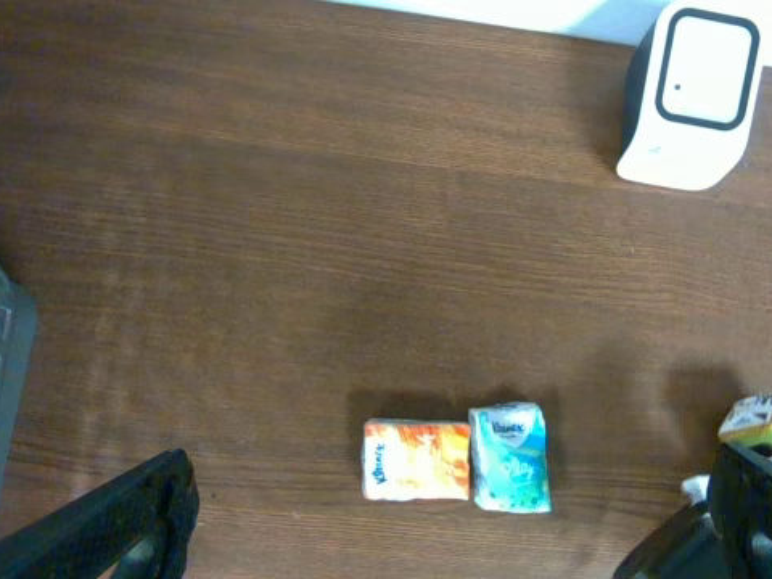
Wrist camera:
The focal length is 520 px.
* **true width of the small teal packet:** 51 mm
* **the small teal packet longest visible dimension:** 73 mm
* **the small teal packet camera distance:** 372 mm
